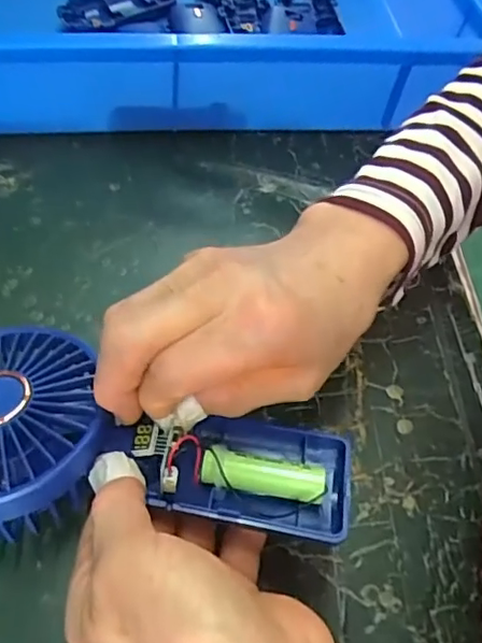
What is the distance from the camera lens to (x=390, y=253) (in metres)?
0.258

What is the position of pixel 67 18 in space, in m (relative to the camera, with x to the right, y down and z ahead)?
(-0.138, -0.240, 0.453)

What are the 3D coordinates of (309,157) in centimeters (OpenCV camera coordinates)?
(4.8, -11.5, 41.7)

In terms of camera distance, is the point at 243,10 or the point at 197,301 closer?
the point at 197,301

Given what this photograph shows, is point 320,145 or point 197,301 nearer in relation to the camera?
point 197,301

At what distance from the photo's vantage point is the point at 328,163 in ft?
1.361

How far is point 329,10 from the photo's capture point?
1.614 feet

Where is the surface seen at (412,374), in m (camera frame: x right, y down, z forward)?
(0.092, 0.028, 0.333)

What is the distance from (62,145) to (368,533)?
304mm

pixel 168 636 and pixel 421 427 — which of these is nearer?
pixel 168 636

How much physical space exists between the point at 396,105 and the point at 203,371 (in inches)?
11.06

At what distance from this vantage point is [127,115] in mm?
394

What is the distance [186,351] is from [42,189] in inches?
8.31

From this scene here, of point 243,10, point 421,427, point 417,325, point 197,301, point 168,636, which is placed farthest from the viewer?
point 243,10

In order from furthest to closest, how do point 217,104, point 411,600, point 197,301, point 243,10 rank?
point 243,10 → point 217,104 → point 411,600 → point 197,301

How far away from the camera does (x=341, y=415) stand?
1.035 ft

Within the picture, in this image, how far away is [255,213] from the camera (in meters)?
0.380

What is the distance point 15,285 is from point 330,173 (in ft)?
0.715

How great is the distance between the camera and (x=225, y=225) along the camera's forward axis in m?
0.374

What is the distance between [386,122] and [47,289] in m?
0.263

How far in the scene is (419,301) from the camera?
36.0 centimetres

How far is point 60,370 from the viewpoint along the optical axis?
0.839ft

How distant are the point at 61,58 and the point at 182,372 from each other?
0.736ft
